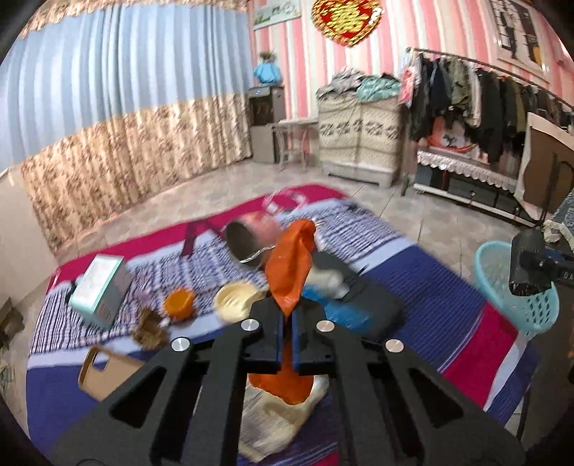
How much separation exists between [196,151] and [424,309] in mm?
2688

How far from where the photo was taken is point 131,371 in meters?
0.17

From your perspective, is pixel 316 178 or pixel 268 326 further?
pixel 316 178

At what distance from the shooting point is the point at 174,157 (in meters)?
2.19

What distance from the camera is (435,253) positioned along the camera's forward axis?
1.07 m

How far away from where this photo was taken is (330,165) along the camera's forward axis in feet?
6.98

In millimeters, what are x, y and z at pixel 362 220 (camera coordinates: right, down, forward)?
(145, -15, 408)

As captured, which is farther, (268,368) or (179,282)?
(179,282)

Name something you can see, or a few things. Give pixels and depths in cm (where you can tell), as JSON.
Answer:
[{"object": "cream lid", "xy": [235, 301], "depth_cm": 26.9}, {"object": "striped mat", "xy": [431, 287], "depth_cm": 26.2}, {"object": "clothes rack", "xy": [484, 93]}, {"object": "printed bag", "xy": [280, 419]}, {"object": "orange plastic wrapper", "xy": [292, 265], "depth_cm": 10.1}, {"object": "black pouch", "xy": [362, 305], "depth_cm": 24.0}]

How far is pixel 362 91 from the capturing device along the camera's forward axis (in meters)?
1.56

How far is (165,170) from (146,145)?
0.38 meters

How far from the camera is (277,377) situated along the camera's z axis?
3.58 inches

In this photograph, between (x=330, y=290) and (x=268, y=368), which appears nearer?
(x=268, y=368)

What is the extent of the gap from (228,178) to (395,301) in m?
2.37

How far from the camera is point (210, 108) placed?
227.4cm

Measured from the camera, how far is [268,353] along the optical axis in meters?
0.07

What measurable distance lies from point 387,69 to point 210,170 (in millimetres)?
2398

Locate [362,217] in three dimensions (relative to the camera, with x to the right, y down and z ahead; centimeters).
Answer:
(14.9, -2.2, 42.0)
